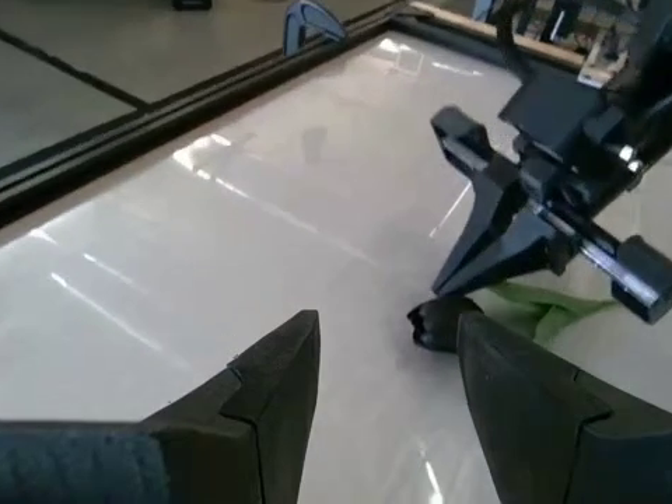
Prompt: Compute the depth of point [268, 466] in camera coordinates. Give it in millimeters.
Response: The camera is 63 millimeters from point [268, 466].

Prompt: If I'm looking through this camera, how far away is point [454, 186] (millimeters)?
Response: The camera is 410 millimeters from point [454, 186].

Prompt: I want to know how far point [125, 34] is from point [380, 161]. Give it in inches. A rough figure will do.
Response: Straight line: 109 inches.

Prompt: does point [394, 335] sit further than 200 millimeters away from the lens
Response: yes

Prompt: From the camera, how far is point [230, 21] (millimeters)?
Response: 2938 millimeters from the camera.

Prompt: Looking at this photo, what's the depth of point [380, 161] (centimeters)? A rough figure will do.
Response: Somewhere near 43 centimeters.

